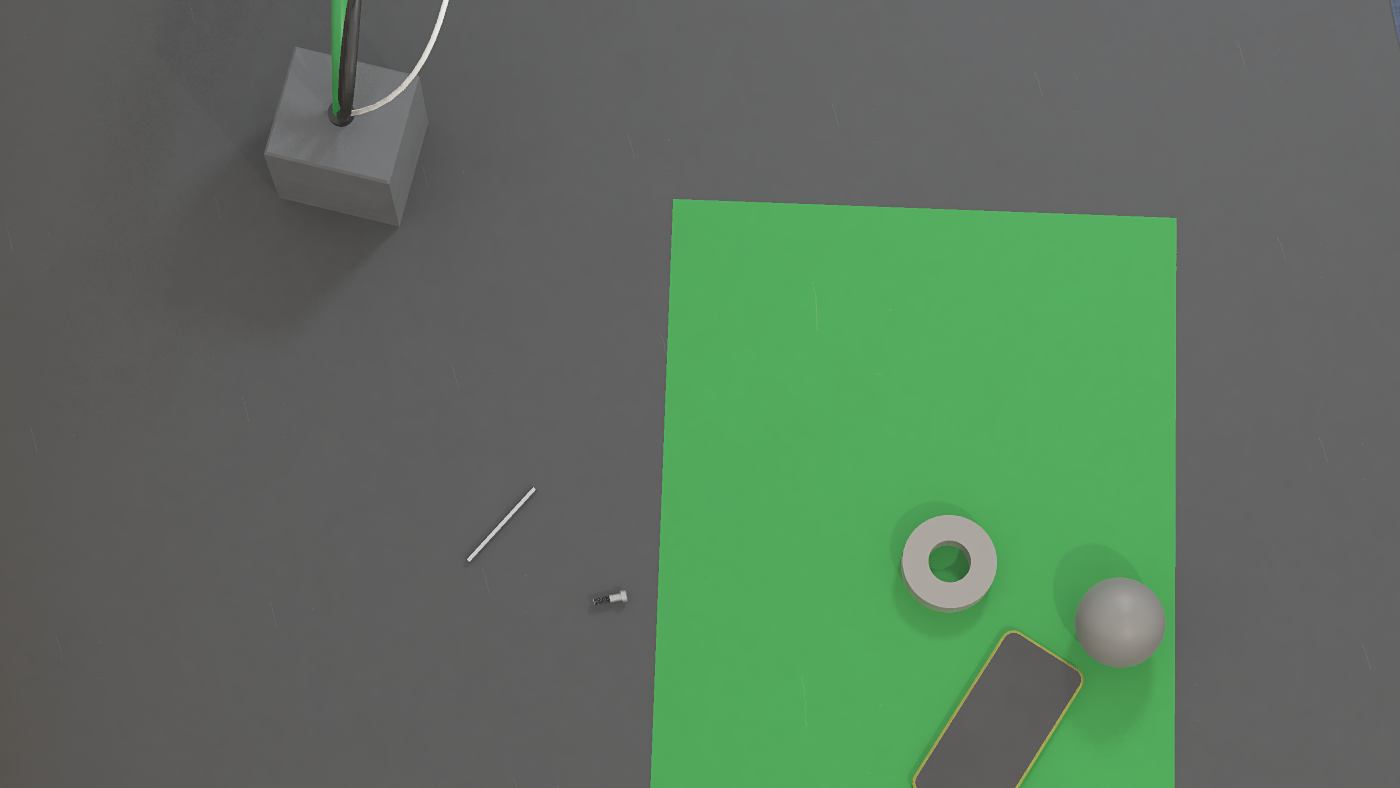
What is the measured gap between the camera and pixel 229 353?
8.797 feet

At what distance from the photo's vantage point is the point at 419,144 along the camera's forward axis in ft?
8.877

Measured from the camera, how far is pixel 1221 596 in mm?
2648

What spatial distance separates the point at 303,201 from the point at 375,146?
4.89 inches

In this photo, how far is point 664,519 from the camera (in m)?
2.655

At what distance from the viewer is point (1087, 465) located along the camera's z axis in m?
2.670

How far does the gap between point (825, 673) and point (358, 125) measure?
1.754 ft

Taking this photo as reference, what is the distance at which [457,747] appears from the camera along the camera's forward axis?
8.573 ft

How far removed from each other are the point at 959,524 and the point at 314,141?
55.8 centimetres

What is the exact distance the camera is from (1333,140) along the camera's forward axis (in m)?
2.734

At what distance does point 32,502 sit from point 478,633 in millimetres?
351

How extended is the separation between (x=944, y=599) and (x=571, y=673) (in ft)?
0.929

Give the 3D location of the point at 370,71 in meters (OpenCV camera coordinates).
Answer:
(-0.244, -0.239, 2.616)

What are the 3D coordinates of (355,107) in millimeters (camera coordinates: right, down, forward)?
(-255, -212, 2609)

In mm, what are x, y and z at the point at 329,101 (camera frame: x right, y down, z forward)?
(-274, -217, 2610)

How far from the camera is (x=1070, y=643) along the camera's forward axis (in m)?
2.637

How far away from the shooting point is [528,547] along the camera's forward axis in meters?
2.649

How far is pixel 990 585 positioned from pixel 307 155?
1.964 ft
